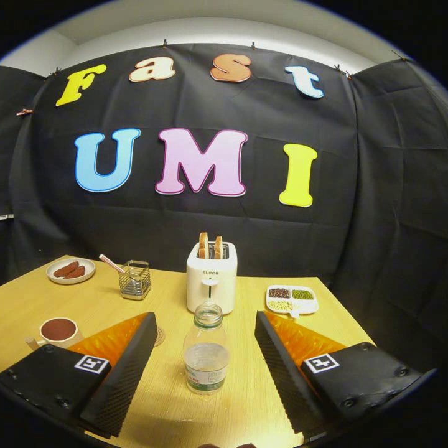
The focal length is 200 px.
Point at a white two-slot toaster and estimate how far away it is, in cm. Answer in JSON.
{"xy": [210, 272], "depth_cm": 45.8}
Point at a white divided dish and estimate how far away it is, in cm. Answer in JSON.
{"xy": [301, 305], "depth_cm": 50.0}
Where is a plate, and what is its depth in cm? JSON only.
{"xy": [66, 262], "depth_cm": 70.4}
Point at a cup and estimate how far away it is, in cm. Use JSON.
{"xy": [58, 330], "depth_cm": 25.9}
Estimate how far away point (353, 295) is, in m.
0.746
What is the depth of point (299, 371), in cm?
6.4
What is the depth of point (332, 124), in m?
0.697
